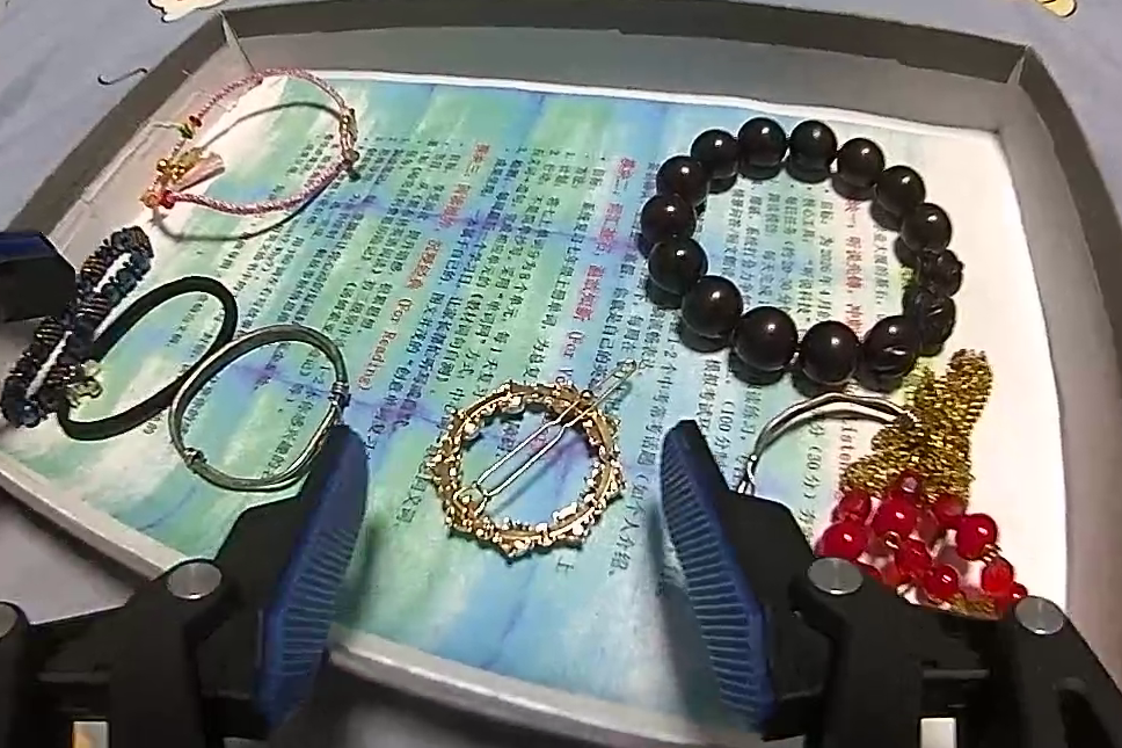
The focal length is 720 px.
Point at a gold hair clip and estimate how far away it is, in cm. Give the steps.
Pixel: (570, 406)
Opposite edges: (434, 484), (618, 451)
Apparent span = sqrt((618 - 434)^2 + (484 - 451)^2) = 187 px
Real span ≈ 4.0 cm
Distance from the camera = focal length * real span / apparent span = 720 * 4.0 / 187 = 15.4 cm
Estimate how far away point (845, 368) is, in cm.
14.2
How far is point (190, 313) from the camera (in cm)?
19.0
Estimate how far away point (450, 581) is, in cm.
13.2
